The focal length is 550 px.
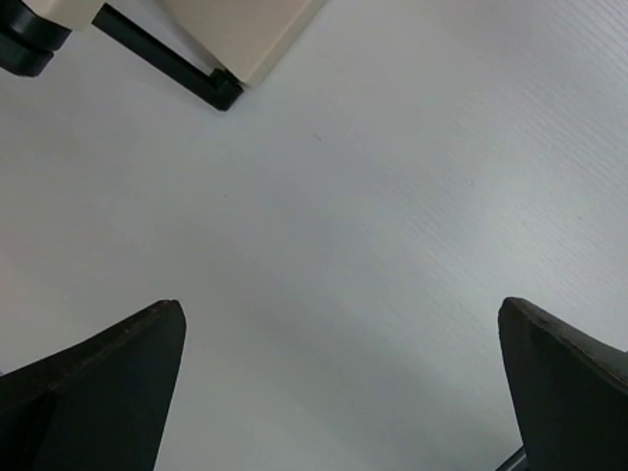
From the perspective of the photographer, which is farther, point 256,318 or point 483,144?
point 256,318

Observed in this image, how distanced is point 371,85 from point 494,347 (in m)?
0.214

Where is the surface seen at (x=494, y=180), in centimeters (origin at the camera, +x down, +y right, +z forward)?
(-3.9, 12.9, 39.0)

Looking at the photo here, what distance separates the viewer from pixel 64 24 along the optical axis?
0.205 m

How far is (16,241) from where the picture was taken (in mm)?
483

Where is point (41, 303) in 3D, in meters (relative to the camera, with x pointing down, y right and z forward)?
(0.059, -0.237, 0.488)

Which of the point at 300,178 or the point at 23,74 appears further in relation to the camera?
the point at 300,178

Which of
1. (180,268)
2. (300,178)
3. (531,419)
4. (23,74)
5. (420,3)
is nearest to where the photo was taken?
(531,419)

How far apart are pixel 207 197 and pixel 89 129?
113 mm

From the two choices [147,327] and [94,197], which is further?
[94,197]

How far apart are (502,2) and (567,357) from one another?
1.103 feet

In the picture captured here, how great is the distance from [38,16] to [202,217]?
24.9 cm

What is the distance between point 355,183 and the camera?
1.353 feet

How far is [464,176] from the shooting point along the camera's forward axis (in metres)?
0.394

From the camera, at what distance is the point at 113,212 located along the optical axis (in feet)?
1.506

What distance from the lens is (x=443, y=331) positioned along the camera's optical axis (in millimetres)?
414

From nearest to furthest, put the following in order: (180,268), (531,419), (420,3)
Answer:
(531,419), (420,3), (180,268)

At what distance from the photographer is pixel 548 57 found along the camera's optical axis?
37.1cm

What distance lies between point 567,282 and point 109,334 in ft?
1.163

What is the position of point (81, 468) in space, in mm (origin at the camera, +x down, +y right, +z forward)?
(40, -39, 94)

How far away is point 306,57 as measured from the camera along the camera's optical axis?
1.334 ft

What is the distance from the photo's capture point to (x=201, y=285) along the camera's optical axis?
0.452m

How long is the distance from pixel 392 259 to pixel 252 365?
0.146 m
